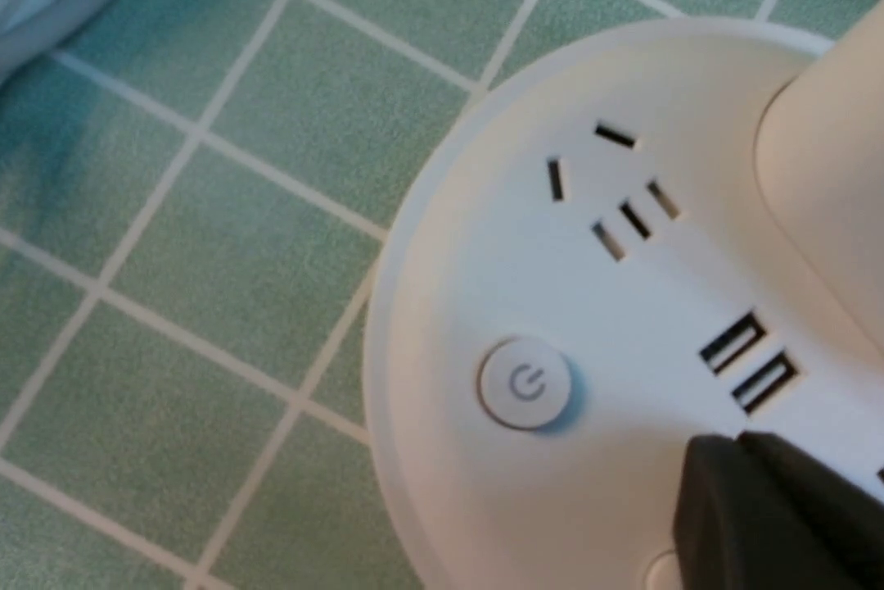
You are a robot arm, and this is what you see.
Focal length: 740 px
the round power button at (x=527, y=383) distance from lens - 11.6 centimetres
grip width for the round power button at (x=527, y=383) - 1.5 centimetres
